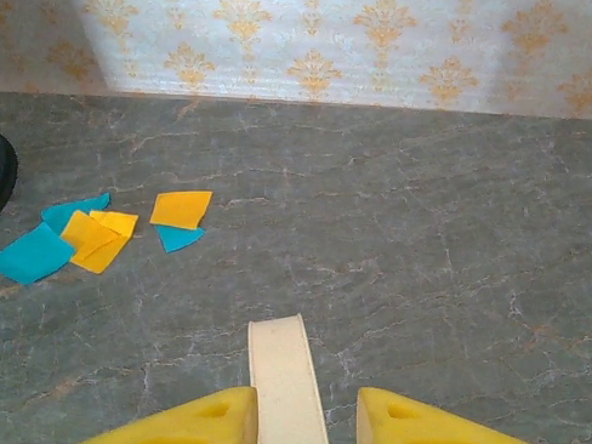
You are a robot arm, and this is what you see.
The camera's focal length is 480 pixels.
From where the picture was taken, the pale flat handle near 285,393 is about 159 millimetres away.
The spot at pixel 30,228 and the pale flat handle near 285,393 are 382 millimetres apart.
Taking depth into account, the spot at pixel 49,134 and the spot at pixel 359,17 are 359 millimetres apart.
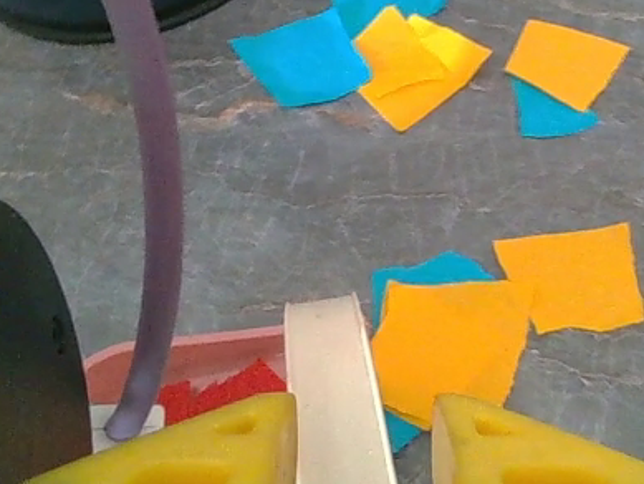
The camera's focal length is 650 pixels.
From where the picture was taken, the cream brush near 340,410 is about 161 millimetres away.
The cream brush near 340,410 and the spot at pixel 187,96 are 232 millimetres apart.
Taking depth into account, the spot at pixel 225,43 and the spot at pixel 434,20 are 116 millimetres apart.
